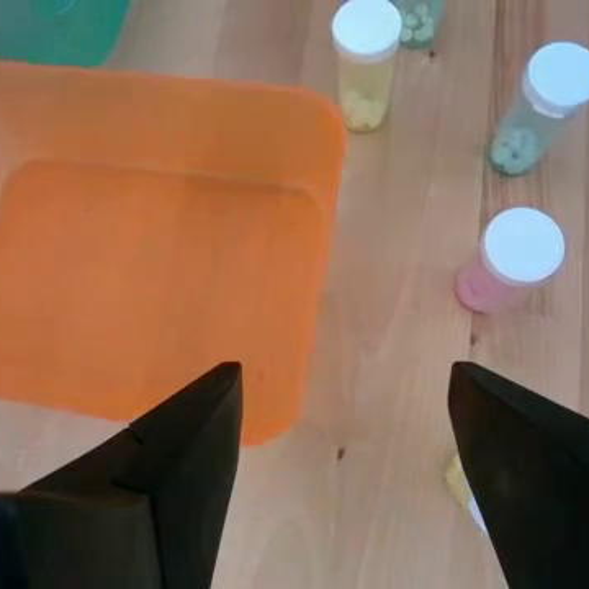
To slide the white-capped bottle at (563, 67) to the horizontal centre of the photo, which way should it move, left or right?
left
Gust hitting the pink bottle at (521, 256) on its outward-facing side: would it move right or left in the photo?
left
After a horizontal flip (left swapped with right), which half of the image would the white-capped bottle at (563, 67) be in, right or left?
left
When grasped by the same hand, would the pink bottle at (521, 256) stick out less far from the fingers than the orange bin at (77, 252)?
yes
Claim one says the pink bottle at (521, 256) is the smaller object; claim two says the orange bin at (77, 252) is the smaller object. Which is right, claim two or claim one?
claim one
